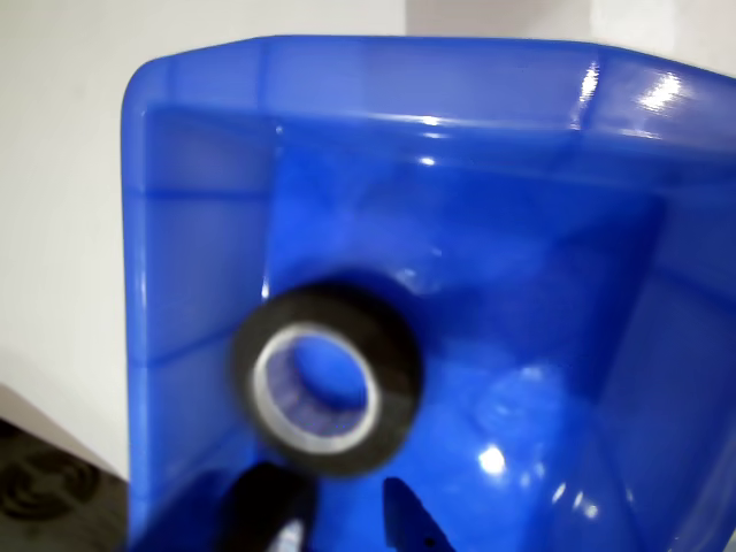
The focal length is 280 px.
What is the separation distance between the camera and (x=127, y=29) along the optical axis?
16.1 cm

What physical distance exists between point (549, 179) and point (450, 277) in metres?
0.054

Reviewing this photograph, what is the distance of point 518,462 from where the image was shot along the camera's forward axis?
14.4 centimetres

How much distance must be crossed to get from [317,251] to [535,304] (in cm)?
10.5

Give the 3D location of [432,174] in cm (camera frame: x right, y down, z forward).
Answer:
(3.2, -4.4, 12.3)

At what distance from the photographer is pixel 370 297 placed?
5.68 inches

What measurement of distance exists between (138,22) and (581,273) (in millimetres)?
263

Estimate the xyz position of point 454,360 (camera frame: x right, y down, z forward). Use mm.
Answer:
(47, 42, 141)

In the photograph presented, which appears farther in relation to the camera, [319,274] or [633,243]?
[319,274]

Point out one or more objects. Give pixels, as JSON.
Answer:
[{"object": "glossy bin", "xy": [380, 82]}, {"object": "blurred black tape roll", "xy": [327, 377]}]

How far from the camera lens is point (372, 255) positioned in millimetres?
141

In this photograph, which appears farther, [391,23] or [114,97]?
[114,97]

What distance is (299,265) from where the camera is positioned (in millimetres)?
156

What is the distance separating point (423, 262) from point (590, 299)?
0.068 metres

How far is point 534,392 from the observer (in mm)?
133

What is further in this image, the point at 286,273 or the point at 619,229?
the point at 286,273

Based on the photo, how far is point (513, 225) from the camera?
0.386 feet

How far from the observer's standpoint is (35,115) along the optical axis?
0.670ft
